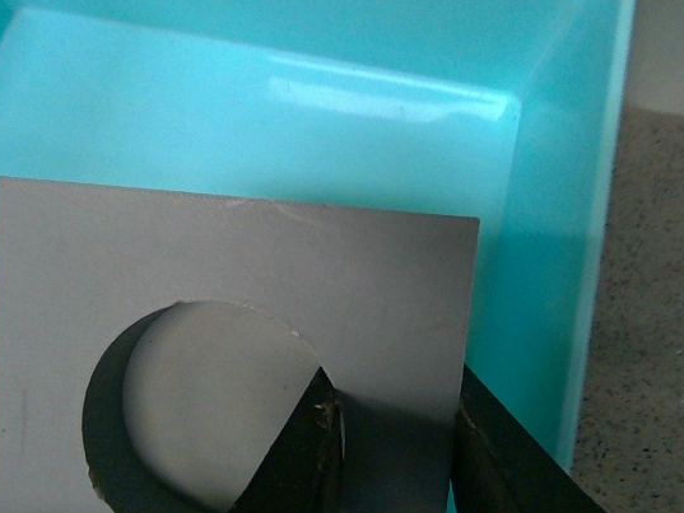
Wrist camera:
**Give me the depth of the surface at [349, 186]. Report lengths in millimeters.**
252 millimeters.

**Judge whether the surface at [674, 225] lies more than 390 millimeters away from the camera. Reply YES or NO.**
NO.

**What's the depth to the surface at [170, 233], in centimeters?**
8.8 centimeters.

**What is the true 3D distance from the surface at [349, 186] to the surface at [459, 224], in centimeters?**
17.1 centimeters.

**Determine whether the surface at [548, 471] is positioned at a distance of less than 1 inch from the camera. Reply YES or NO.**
NO.

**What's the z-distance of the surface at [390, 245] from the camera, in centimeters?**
8.5 centimeters.

